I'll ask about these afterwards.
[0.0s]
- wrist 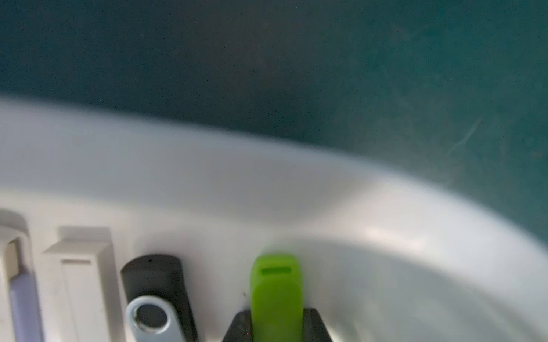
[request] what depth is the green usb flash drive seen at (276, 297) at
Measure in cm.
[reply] 8.3
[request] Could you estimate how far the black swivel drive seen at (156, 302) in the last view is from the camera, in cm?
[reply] 8.9
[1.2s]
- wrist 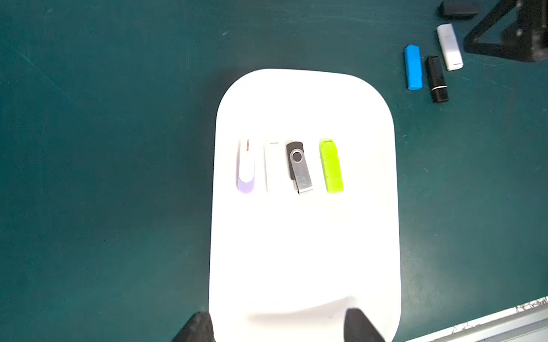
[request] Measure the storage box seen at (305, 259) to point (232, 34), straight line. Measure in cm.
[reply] 25.5
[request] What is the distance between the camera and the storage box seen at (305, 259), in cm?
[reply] 27.1
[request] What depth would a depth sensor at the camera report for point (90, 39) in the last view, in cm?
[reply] 27.3
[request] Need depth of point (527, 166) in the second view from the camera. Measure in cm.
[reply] 30.4
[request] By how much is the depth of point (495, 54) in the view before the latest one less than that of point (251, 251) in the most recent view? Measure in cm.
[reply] 19.4
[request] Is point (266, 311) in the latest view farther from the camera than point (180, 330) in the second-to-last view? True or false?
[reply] true
